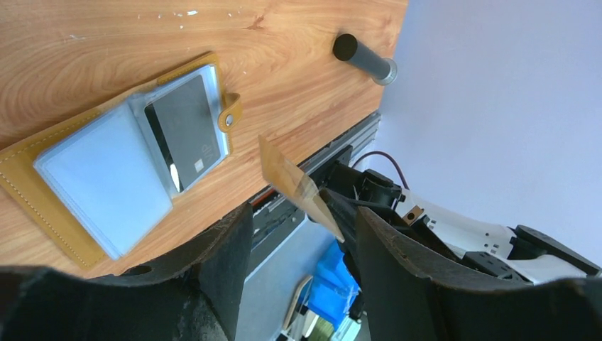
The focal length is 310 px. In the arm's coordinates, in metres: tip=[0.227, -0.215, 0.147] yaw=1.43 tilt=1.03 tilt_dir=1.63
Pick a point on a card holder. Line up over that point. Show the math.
Card holder: pixel (25, 186)
Spot straight below the gripper: (135, 130)
Gap right in the picture ≈ -0.063 m
Gap up in the picture ≈ -0.005 m
Picture right, in the arm's axes = (cos(yaw), sin(yaw)) = (cos(1.43), sin(1.43)) = (0.140, 0.990)
Picture up, in the arm's axes = (-sin(yaw), cos(yaw)) = (-0.990, 0.140)
Move = gap right × picture right + gap up × picture up = -0.063 × (0.140, 0.990) + (-0.005) × (-0.990, 0.140) = (-0.004, -0.063) m
New position = tip + move = (0.227, -0.215) + (-0.004, -0.063) = (0.223, -0.278) m
Length of the move = √((-0.004)² + (-0.063)²) = 0.063 m
Lined up before the move (within 0.02 m)? 0.063 ≥ 0.02, so no
